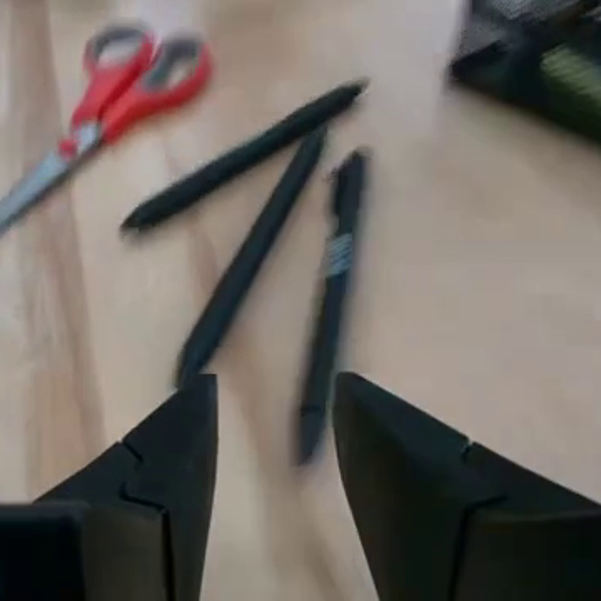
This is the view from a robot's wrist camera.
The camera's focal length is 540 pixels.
Relative to the red-handled scissors at (149, 75), which way, right or left in the camera view, is the gripper's sideways misalignment? Answer: right
Were the black pen at (316, 383) and the red-handled scissors at (149, 75) swapped, would the camera then see the red-handled scissors at (149, 75) to the right or left of the black pen at (316, 383)? Answer: right
